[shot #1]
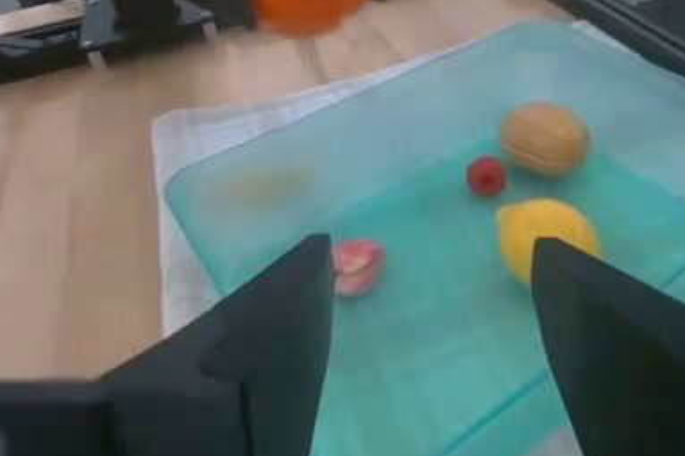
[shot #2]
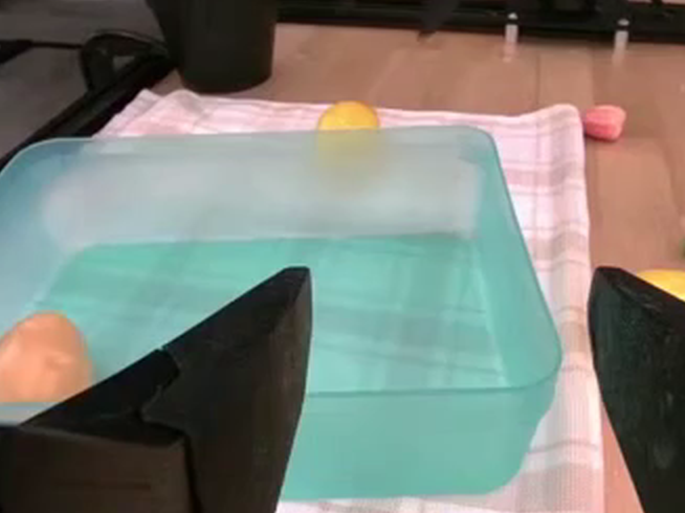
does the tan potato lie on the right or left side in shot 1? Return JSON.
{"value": "right"}
